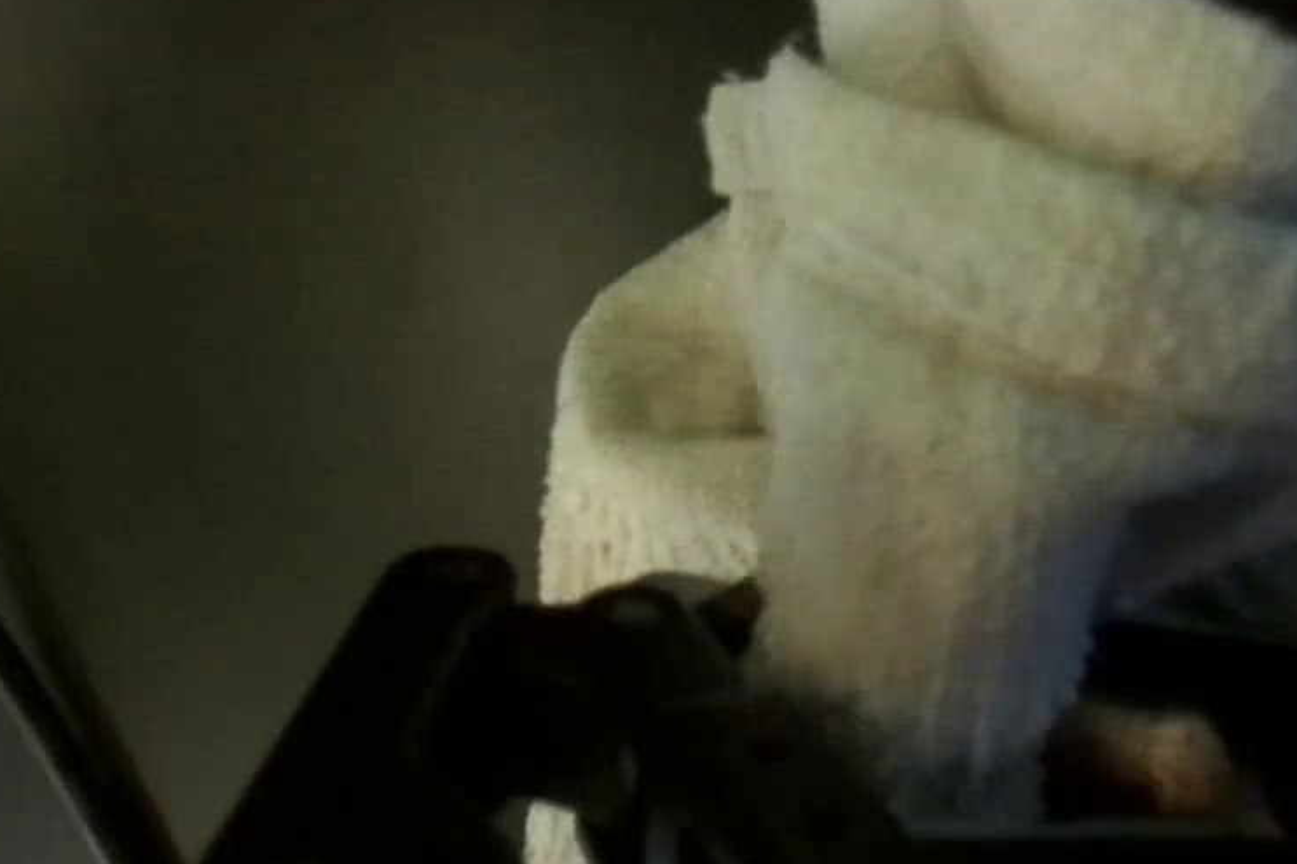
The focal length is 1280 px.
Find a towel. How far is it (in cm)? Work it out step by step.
Pixel: (1100, 297)
Opposite edges: (755, 635), (1234, 9)
Size in the image = √((1234 − 755)² + (635 − 9)²) = 788 px
Actual size ≈ 7.1 cm
Distance from the camera = focal length × actual size / size in the image = 1280 × 7.1 / 788 = 11.5 cm
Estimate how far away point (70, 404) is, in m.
0.28
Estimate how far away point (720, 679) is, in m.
0.11
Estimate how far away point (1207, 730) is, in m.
0.12
